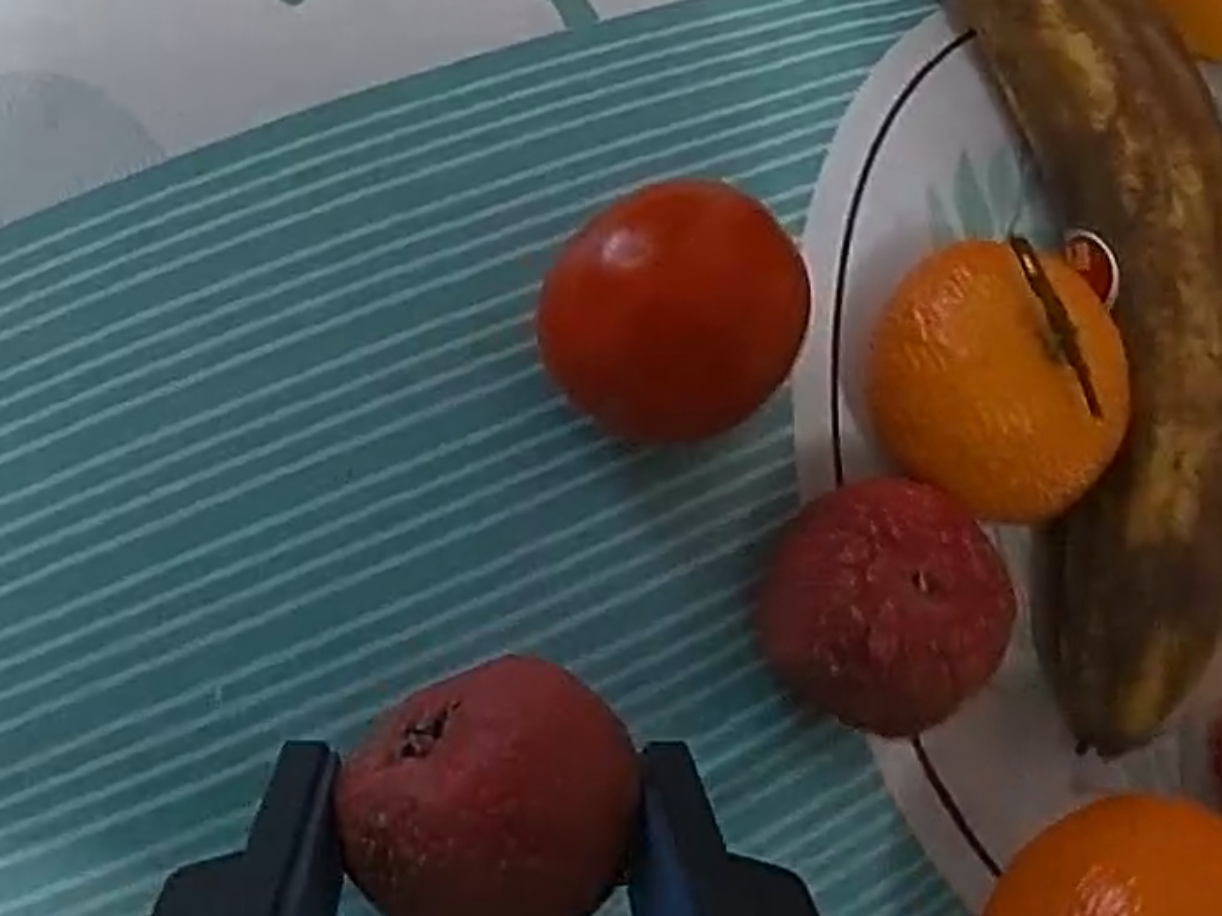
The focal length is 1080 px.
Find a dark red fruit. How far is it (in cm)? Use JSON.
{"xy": [487, 807], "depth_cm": 10.2}
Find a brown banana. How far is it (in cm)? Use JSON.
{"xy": [1103, 94], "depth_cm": 14.3}
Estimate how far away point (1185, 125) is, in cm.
13.8
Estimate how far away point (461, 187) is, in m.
0.153
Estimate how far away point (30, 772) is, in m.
0.131
